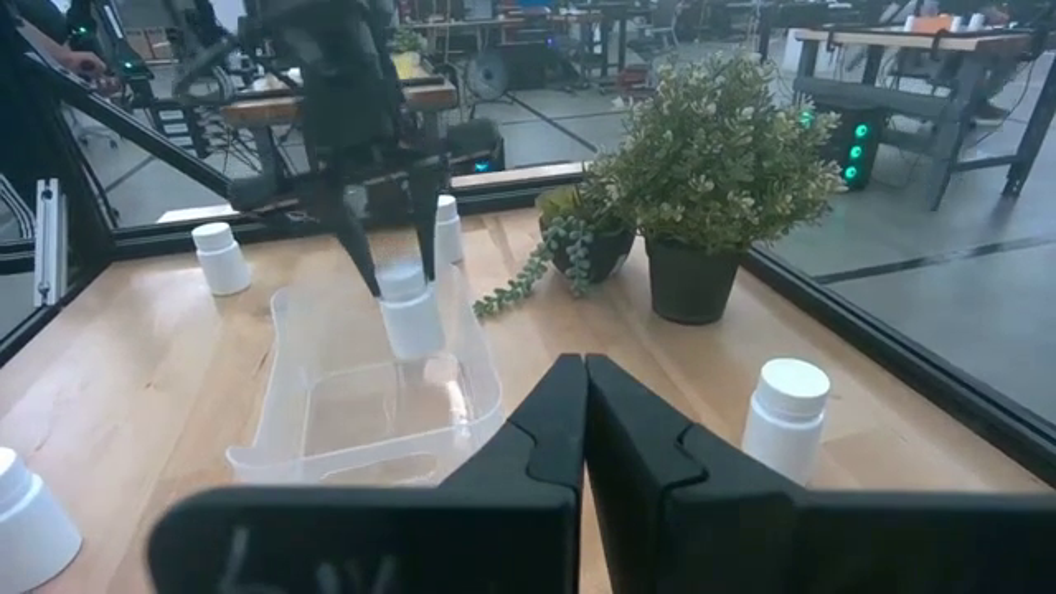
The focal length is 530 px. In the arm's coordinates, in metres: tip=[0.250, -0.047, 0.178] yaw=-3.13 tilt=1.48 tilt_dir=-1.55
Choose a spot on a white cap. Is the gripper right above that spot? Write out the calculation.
White cap: pixel (794, 386)
Where the gripper would land: below the picture
Gap right in the picture ≈ 0.131 m
Gap up in the picture ≈ 0.146 m
Picture right, in the arm's axes = (cos(yaw), sin(yaw)) = (cos(-3.13), sin(-3.13)) = (-1.000, -0.012)
Picture up, in the arm's axes = (-sin(yaw), cos(yaw)) = (0.012, -1.000)
Move = gap right × picture right + gap up × picture up = 0.131 × (-1.000, -0.012) + 0.146 × (0.012, -1.000) = (-0.129, -0.148) m
Goal = tip + move = (0.250, -0.047) + (-0.129, -0.148) = (0.121, -0.195) m
Distance to move = √((-0.129)² + (-0.148)²) = 0.196 m
Lined up (within 0.02 m)? 0.196 ≥ 0.02, so no
